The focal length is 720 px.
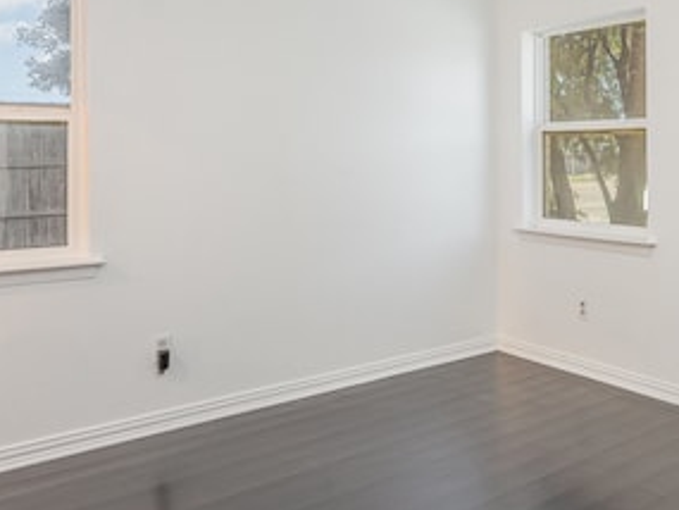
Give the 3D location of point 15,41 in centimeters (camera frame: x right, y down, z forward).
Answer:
(-133, -91, 323)

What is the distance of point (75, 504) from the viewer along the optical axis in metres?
2.95

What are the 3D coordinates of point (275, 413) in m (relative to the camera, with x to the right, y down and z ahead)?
(-0.28, 0.75, 3.74)

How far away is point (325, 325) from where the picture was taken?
401 cm

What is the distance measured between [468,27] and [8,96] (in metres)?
2.51

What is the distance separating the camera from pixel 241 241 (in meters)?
3.73

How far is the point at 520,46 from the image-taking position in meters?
4.26

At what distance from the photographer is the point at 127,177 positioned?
342 cm

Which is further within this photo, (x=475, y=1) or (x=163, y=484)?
(x=475, y=1)

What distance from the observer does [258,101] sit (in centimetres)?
368

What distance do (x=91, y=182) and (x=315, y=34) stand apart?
132cm

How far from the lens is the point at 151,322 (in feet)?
11.7

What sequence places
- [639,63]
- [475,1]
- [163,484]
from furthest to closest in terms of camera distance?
[475,1], [639,63], [163,484]

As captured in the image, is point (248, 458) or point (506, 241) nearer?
point (248, 458)

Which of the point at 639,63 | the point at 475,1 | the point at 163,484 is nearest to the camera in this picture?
the point at 163,484

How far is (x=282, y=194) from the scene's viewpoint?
3.81 meters

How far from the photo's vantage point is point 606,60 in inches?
151

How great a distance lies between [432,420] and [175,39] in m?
2.15

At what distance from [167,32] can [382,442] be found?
2.09 metres

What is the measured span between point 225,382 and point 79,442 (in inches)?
25.7

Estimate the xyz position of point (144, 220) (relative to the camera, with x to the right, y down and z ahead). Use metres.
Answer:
(-0.85, -0.18, 3.48)

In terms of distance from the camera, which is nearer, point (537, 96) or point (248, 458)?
point (248, 458)

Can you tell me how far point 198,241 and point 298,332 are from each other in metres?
0.73
